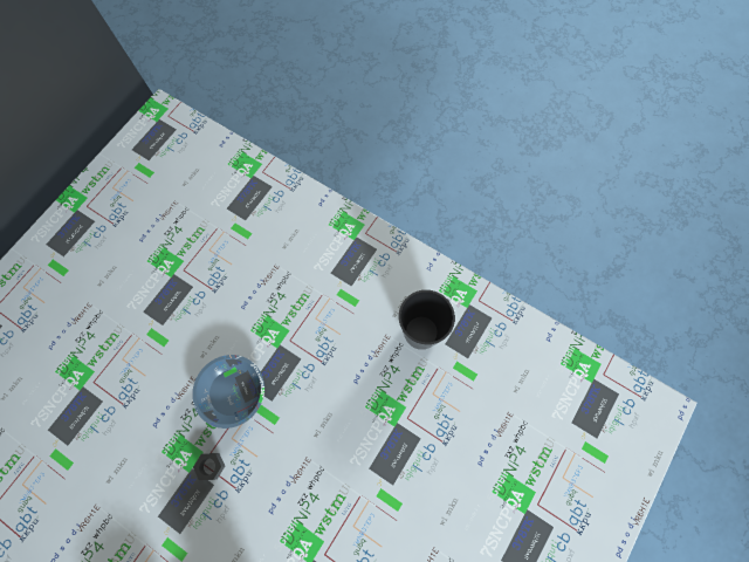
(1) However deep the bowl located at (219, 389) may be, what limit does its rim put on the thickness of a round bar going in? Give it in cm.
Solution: 9 centimetres
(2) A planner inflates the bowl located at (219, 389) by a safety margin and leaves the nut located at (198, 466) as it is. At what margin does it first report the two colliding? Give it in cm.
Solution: 3 centimetres
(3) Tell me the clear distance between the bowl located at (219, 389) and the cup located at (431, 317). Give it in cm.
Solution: 20 centimetres
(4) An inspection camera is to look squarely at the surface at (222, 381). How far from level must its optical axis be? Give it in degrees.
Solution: 89°
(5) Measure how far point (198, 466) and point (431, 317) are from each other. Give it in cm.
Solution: 36 centimetres
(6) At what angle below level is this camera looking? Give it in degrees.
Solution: 72°
